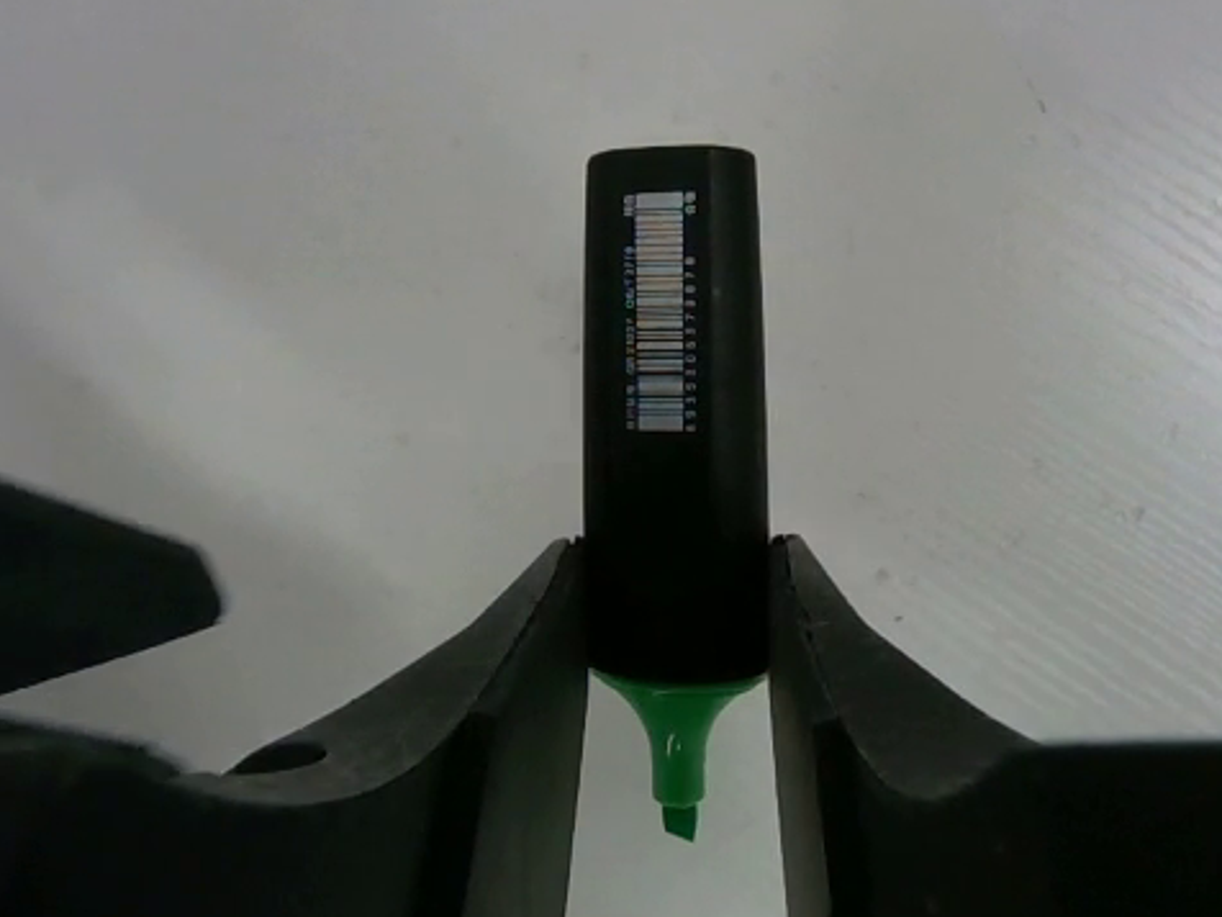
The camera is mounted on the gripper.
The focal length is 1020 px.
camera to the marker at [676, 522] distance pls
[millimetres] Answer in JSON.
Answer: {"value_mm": 138}
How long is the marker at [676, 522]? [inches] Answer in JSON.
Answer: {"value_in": 4.0}
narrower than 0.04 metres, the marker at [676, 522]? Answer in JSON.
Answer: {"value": true}
